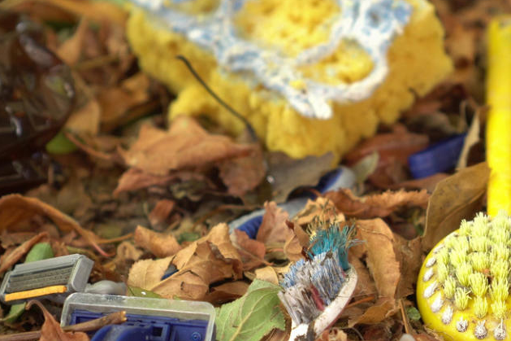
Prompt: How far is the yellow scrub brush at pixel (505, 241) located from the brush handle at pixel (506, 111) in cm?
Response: 10.3 cm

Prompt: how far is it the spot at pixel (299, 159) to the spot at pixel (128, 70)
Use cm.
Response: 12.5 cm

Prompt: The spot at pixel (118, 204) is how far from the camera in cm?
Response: 42.9 cm

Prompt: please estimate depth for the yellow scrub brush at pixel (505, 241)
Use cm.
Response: 34.0 cm

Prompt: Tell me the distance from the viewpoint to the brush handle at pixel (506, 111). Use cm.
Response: 42.9 cm

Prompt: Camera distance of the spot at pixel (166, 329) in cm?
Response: 32.8 cm

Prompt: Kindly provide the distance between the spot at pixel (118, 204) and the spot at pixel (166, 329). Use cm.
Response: 11.6 cm

